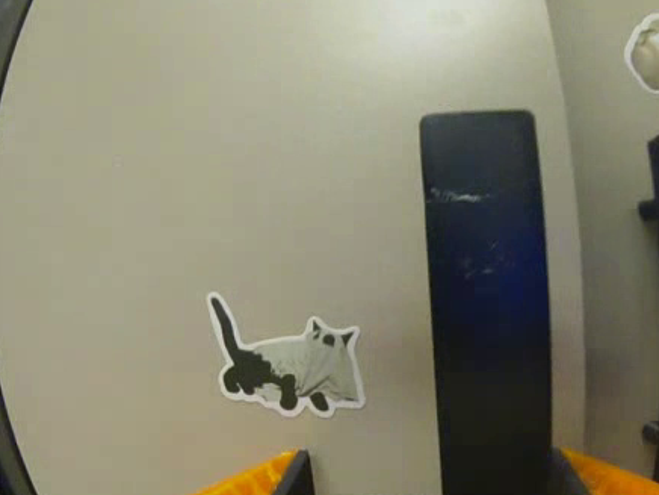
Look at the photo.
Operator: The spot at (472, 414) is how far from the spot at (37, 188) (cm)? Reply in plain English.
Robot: The spot at (37, 188) and the spot at (472, 414) are 18.5 centimeters apart.
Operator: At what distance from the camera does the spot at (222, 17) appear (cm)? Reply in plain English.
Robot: From the lens, the spot at (222, 17) is about 16.2 centimeters away.
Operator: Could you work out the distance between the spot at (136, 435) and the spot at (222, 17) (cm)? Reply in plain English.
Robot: The estimated distance from the spot at (222, 17) to the spot at (136, 435) is 17.6 centimeters.
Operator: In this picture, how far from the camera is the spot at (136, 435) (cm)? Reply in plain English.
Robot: From where the picture was taken, the spot at (136, 435) is about 15.5 centimeters away.
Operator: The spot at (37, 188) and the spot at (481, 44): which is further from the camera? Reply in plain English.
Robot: Of the spot at (37, 188) and the spot at (481, 44), the more distant from the viewpoint is the spot at (37, 188).
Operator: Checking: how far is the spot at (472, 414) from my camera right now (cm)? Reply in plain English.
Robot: The camera sees the spot at (472, 414) at a depth of 11.6 centimeters.
